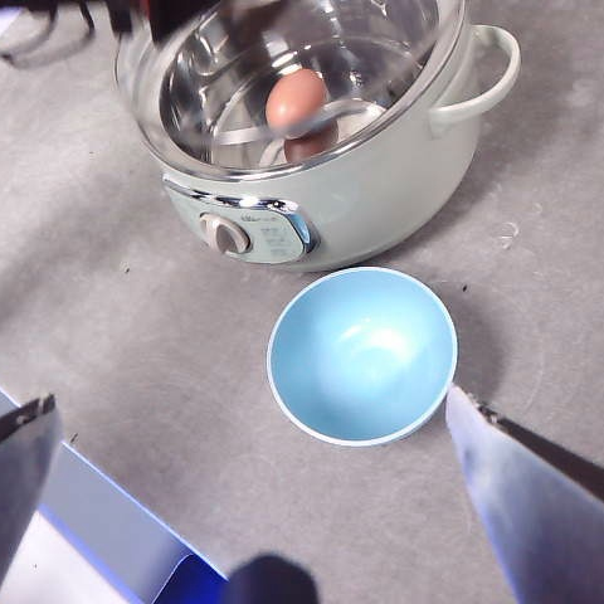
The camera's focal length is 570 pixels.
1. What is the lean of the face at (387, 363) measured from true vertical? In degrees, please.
roughly 84 degrees
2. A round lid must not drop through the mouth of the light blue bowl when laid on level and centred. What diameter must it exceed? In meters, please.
roughly 0.111m
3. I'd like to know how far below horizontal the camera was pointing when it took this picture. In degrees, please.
roughly 59 degrees
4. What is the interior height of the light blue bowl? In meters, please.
roughly 0.045m
